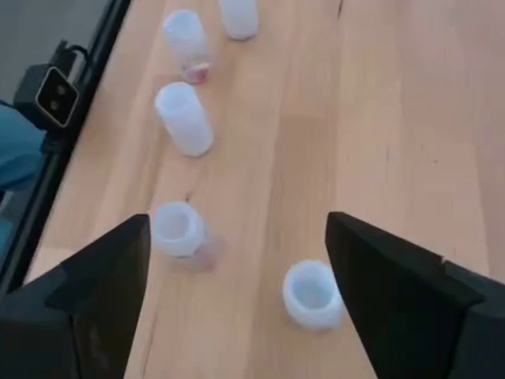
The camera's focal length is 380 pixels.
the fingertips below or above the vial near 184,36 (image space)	Below.
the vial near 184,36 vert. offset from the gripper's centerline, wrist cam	Up by 46mm.
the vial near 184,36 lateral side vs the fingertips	Left.
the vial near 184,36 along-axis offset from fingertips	236mm.
